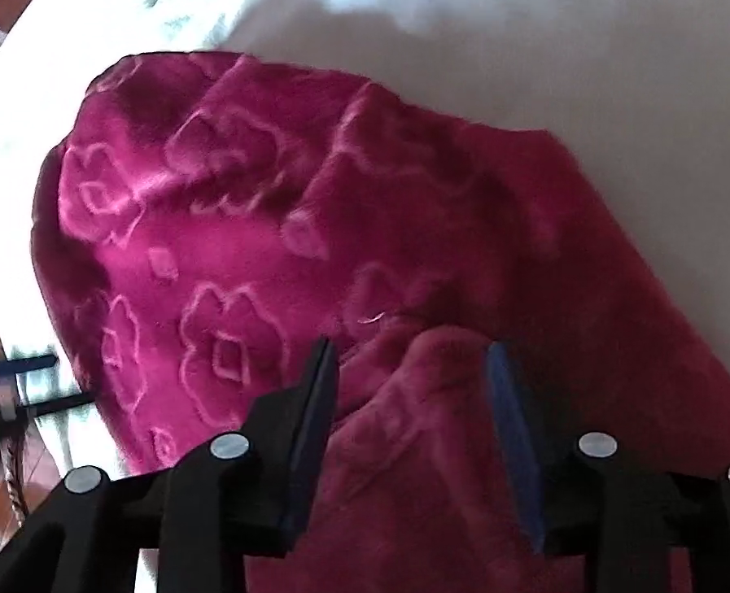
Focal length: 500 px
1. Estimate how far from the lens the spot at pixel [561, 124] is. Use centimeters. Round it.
21 cm
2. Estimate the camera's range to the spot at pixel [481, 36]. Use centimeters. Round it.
24 cm
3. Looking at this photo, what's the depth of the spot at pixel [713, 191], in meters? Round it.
0.17 m
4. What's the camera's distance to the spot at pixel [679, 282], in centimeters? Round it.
17 cm
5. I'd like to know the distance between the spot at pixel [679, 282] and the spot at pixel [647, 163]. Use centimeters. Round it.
6 cm
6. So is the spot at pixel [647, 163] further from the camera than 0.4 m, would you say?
No
